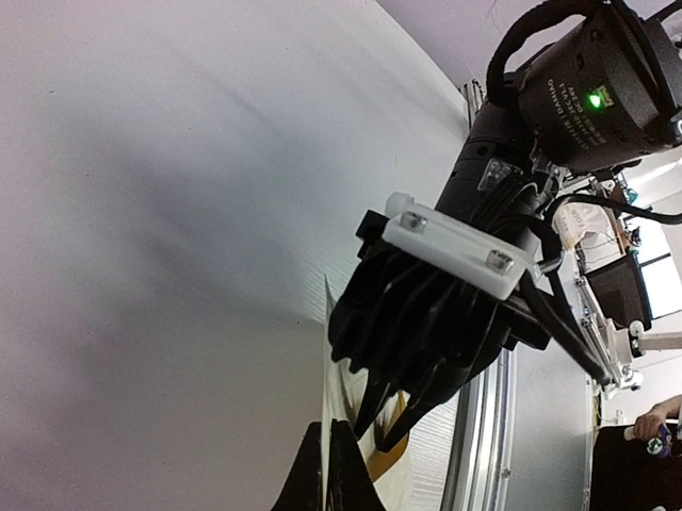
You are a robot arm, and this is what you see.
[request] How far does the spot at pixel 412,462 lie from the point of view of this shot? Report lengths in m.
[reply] 0.249 meters
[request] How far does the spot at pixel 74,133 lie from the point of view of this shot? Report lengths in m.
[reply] 0.167 meters
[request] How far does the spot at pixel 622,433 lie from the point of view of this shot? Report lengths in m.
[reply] 0.683 meters
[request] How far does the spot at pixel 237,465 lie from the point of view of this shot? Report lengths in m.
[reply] 0.169 meters
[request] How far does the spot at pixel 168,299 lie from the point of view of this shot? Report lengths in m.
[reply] 0.179 meters
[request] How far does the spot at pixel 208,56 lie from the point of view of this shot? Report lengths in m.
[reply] 0.253 meters
